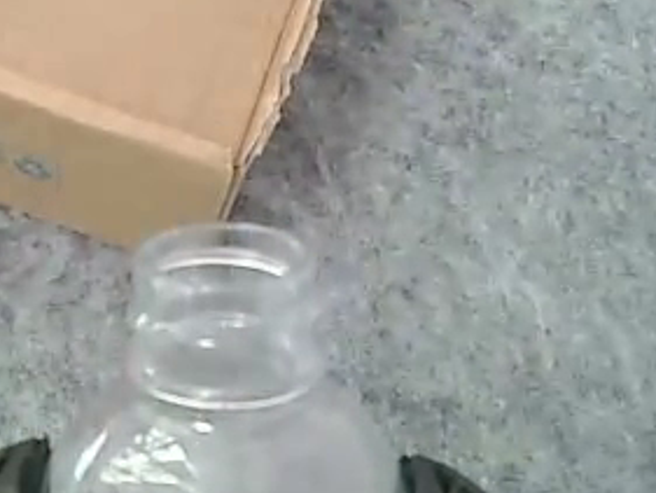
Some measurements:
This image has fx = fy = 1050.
Question: what is distance of point (274, 113) to the camera
Answer: 22.1 centimeters

Question: How far off is point (241, 150) from point (120, 89)?
Answer: 8.7 centimeters

Question: Based on this photo, what's the distance between point (274, 113) and point (584, 54)?
Answer: 13.5 centimeters

Question: Tell me the distance from the camera to point (241, 150).
Answer: 20.7 centimeters

Question: Checking: how far is point (120, 89) from my camera right now?
Answer: 28.2 centimeters

Question: Quick sanity check: point (610, 262) more than 60 centimeters out from the camera?
Answer: no

Question: Which is farther out, point (556, 346) or point (584, 54)?
Answer: point (584, 54)

Question: Need depth of point (134, 24) from the camera.
Answer: 29.3 centimeters

